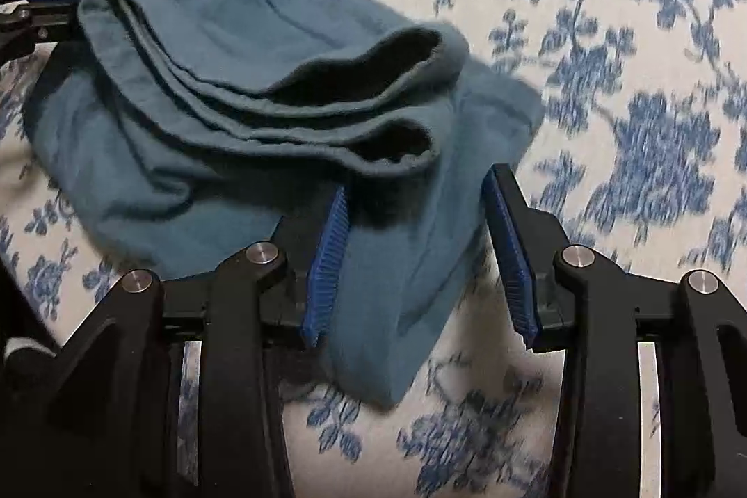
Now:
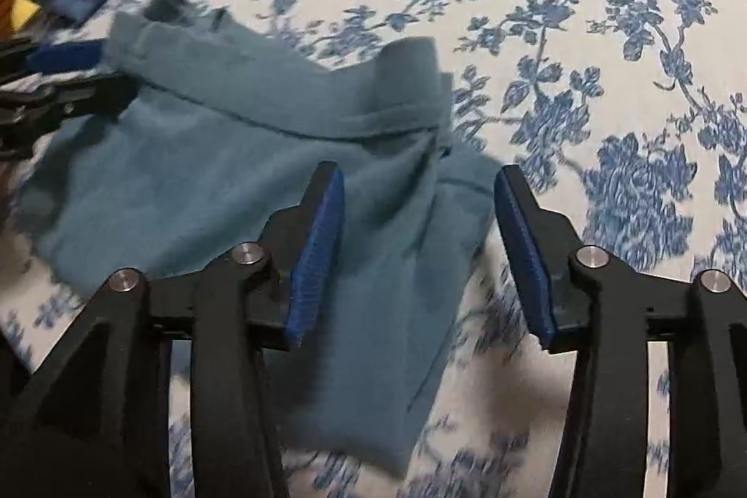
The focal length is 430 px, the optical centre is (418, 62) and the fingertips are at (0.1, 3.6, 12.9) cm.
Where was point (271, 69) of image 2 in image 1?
out of view
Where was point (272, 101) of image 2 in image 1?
[312, 24]
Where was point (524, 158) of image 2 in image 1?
[558, 100]
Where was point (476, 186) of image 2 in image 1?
[511, 111]
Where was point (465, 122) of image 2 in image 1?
[503, 59]
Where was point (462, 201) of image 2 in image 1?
[494, 124]
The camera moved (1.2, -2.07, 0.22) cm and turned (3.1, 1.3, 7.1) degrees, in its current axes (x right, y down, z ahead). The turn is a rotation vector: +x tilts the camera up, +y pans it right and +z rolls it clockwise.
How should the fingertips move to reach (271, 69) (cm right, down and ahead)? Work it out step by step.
Match in image 1: out of view, so can't triangulate
Estimated depth ≈ 17.6 cm
Right of the camera ≈ -6.3 cm
Down from the camera ≈ 0.3 cm
Offset = (right, down, depth) - fingertips = (-6.3, 0.3, 17.6) - (0.1, 3.6, 12.9) = (-6.4, -3.3, 4.7) cm
Would the fingertips close on that exact spot? no
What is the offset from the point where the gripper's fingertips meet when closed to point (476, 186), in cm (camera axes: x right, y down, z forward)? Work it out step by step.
Match in image 1: (511, 111)
Lens distortion: small
With the camera's turn undone = (511, 111) rotated by (-3.1, -1.3, -7.1) degrees = (508, 123)
Shift in y = 123 - 186 = -63 px
Pixels from centre = 123 - 62 = 61 px
Depth = (focal length × move down - pixels from centre × move ahead) / shift = (430 × (-2.07) - 61 × 0.22) / (-63) = (-890.1 - 13.42) / (-63) = -903.52 / (-63) = 14.3 cm
Right of the camera ≈ 2.0 cm
Down from the camera ≈ 4.3 cm
Offset = (right, down, depth) - fingertips = (2.0, 4.3, 14.3) - (0.1, 3.6, 12.9) = (1.9, 0.7, 1.4) cm
Would the fingertips close on that exact spot? maybe
